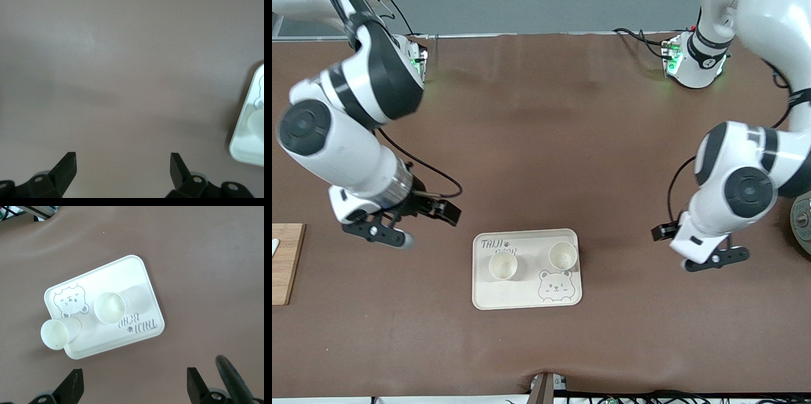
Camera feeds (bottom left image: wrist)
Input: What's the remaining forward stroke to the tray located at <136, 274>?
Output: 31.0 centimetres
